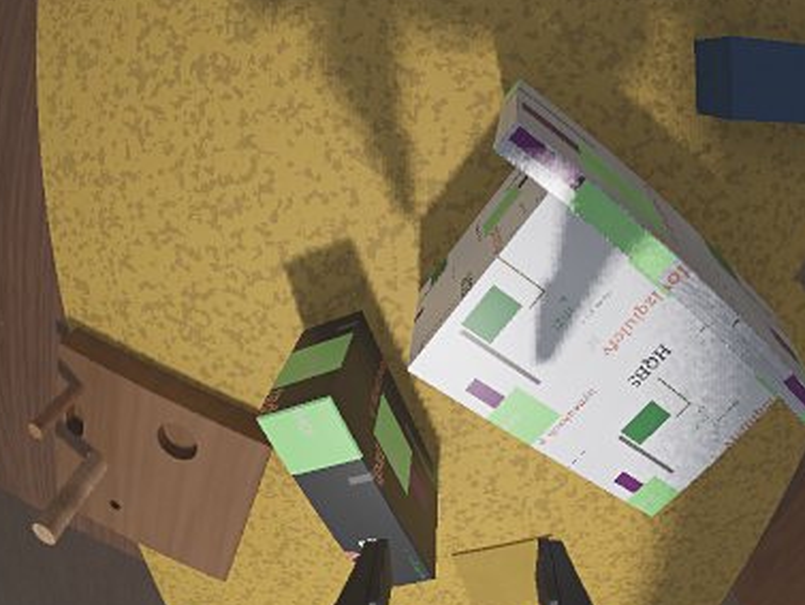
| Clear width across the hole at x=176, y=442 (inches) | 1 |
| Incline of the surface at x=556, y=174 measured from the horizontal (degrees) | 12 |
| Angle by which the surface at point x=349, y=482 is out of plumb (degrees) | 90 |
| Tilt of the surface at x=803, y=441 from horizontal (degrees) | 2 |
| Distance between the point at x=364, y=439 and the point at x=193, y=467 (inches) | 5 |
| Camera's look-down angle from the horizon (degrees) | 67 |
